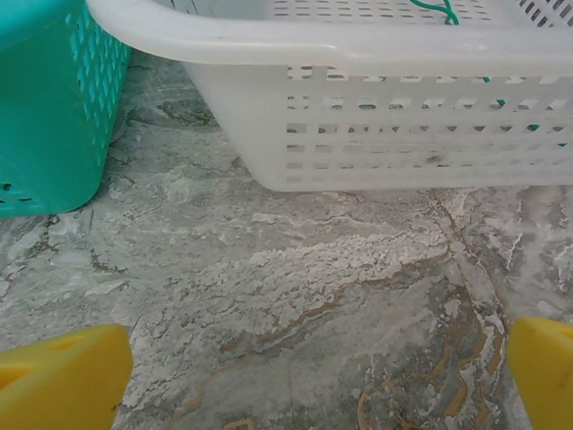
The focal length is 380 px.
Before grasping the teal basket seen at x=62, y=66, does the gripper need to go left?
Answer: Yes.
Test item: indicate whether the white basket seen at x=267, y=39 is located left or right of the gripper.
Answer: Left.
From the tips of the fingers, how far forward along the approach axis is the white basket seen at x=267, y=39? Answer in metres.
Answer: Around 0.020 metres.
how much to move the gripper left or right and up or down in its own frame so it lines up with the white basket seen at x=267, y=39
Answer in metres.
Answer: Left by 0.011 metres, up by 0.067 metres.
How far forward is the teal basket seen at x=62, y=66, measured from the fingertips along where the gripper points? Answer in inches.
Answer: Around 2.2 inches.
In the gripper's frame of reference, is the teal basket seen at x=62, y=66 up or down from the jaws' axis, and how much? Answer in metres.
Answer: Up by 0.058 metres.
